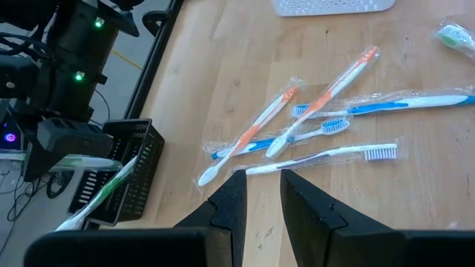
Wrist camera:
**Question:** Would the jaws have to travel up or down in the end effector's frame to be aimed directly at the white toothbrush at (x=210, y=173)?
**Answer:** down

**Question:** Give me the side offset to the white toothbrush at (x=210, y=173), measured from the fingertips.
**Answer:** left by 4.9 cm

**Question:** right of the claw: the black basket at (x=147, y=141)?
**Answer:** no

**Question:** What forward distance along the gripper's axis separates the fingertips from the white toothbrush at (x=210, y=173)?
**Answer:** 18.5 cm

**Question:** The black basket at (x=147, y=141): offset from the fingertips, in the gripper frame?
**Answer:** left by 14.6 cm; down by 7.2 cm; forward by 23.1 cm

